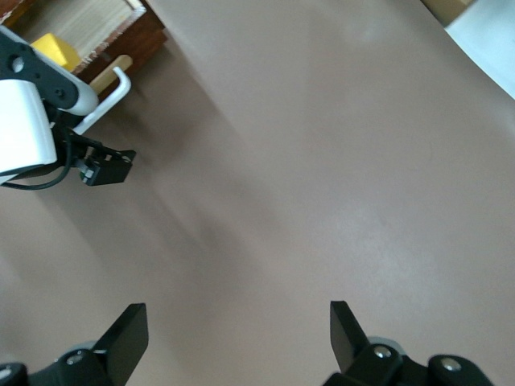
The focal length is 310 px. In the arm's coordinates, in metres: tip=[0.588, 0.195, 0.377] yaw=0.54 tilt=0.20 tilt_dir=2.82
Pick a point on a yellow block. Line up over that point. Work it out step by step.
Yellow block: pixel (49, 44)
Where the gripper would land: (281, 236)
Error right in the image ≈ -0.287 m
Error up in the image ≈ 0.270 m
Image right, in the arm's axes = (cos(yaw), sin(yaw)) = (cos(0.54), sin(0.54)) = (0.858, 0.514)
Image up, in the arm's axes = (-sin(yaw), cos(yaw)) = (-0.514, 0.858)
Move = error right × image right + error up × image up = -0.287 × (0.858, 0.514) + 0.270 × (-0.514, 0.858) = (-0.385, 0.084) m
Goal = tip + move = (0.588, 0.195) + (-0.385, 0.084) = (0.203, 0.279) m
Length of the move = √((-0.385)² + 0.084²) = 0.394 m
Lined up to begin with (within 0.02 m)? 0.394 ≥ 0.02, so no
